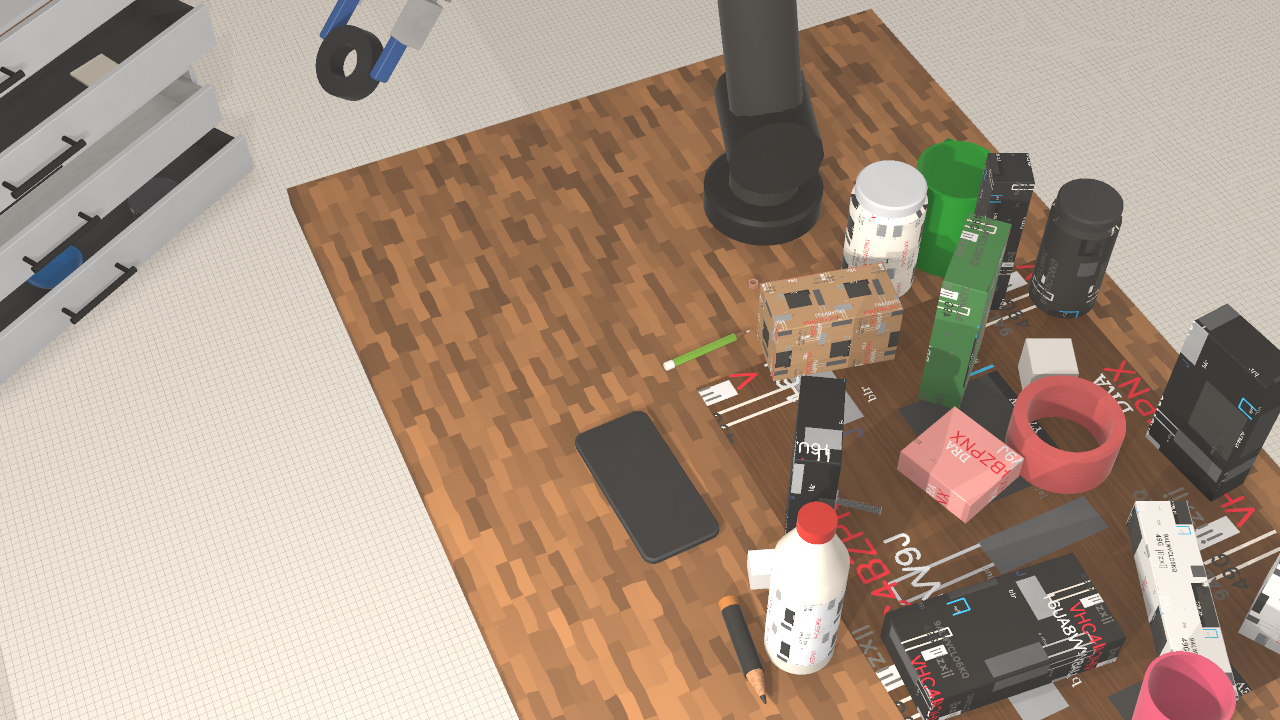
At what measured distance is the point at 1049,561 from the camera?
128.9 centimetres

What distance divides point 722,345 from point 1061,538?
36.7cm

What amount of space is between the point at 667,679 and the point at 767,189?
1.702ft

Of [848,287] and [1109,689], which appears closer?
[1109,689]

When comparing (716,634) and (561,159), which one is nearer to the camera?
(716,634)

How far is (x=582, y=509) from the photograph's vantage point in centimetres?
137.6

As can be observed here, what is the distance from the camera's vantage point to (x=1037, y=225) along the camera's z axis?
5.240 ft

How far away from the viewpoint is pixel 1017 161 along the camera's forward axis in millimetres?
1403

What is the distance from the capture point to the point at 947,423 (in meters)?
1.396

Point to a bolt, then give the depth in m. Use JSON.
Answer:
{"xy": [857, 505], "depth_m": 1.362}

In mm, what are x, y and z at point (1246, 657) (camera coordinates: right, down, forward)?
(507, 249, 1276)

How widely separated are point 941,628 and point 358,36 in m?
0.738

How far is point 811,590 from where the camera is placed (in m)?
1.167

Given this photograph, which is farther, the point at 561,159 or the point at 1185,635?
the point at 561,159

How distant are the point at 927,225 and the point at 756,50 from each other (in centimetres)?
25.4

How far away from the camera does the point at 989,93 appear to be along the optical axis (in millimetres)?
2699

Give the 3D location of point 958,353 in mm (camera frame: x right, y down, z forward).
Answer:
(289, -6, 1384)

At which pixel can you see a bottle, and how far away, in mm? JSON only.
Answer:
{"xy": [806, 592], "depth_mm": 1169}

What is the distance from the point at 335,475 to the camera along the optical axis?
86.12 inches
